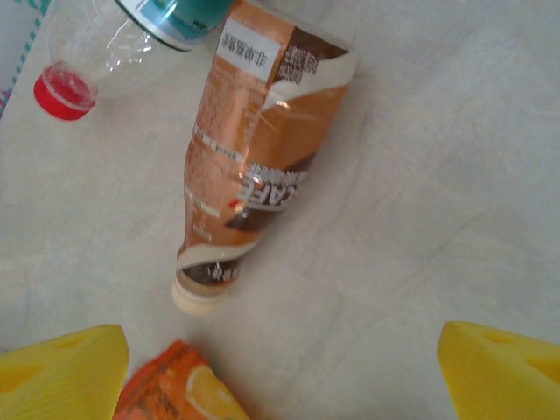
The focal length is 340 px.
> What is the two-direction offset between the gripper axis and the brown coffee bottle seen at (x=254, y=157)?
Go 1.1 centimetres to the left and 3.0 centimetres up.
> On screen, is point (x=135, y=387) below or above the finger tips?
Point (x=135, y=387) appears below the finger tips in the image.
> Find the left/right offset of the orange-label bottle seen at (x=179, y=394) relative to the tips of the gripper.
About 5.6 centimetres to the left, I think.
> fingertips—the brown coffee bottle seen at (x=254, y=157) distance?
Close to 7.5 centimetres.
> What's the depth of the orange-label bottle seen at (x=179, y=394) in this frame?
19.3 centimetres or so.
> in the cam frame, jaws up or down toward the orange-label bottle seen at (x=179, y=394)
Looks like down.
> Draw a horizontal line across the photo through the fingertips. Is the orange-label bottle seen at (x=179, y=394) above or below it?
The orange-label bottle seen at (x=179, y=394) appears below the fingertips in the photo.
